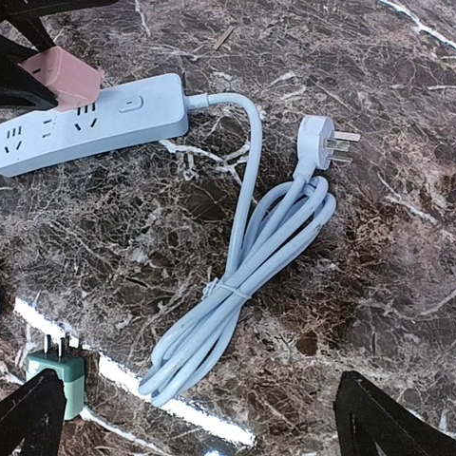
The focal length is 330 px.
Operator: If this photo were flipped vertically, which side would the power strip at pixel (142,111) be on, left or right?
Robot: Left
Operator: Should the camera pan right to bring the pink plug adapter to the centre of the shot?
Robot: No
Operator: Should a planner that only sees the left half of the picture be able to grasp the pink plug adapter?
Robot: Yes
